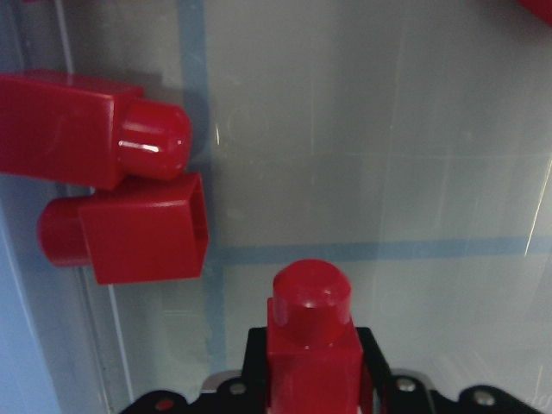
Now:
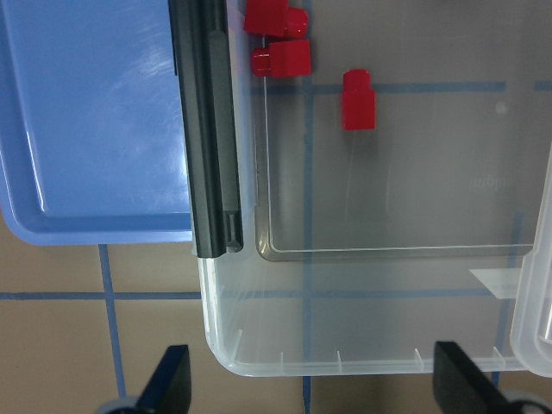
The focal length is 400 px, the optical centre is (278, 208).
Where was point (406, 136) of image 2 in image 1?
[416, 334]
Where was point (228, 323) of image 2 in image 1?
out of view
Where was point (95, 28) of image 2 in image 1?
out of view
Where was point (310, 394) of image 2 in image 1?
out of view
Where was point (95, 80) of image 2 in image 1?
out of view
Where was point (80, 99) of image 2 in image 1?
out of view
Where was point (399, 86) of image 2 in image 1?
[409, 249]
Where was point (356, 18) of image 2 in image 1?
[318, 111]
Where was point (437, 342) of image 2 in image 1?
on the gripper
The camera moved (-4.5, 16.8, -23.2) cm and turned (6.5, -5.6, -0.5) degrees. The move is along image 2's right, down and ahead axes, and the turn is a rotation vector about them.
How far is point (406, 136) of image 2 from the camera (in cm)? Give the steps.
In image 1: (416, 334)
Lens distortion: small
With the camera's turn undone = (416, 334) rotated by (-6.5, 5.6, 0.5) degrees = (468, 394)
Parallax in y = 394 - 136 = 258 px
Pixels from centre = 394 - 208 = 186 px
Depth = (focal length * move down - pixels from centre * move ahead) / parallax = (400 * 16.8 - 186 * (-23.2)) / 258 = (6720 - (-4315.2)) / 258 = 11035.2 / 258 = 42.8 cm
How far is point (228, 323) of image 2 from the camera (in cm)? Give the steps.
In image 1: out of view, so can't triangulate
Depth: about 31.6 cm
